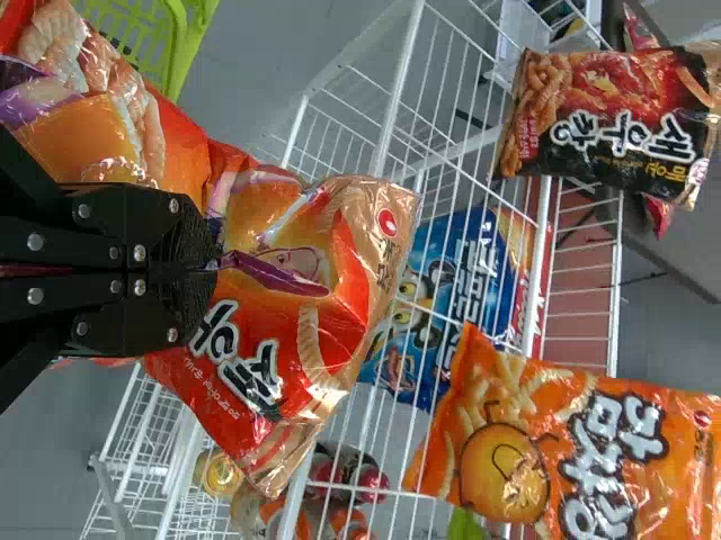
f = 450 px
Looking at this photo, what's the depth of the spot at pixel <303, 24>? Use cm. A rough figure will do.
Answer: 150cm
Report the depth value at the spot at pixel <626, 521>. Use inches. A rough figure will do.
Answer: 13in
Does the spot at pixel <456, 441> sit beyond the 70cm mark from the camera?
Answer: no
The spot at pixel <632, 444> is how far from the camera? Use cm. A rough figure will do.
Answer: 34cm
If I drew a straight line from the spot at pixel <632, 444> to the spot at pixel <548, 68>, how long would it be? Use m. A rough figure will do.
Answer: 0.40m
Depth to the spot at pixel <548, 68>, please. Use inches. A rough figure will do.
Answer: 20in
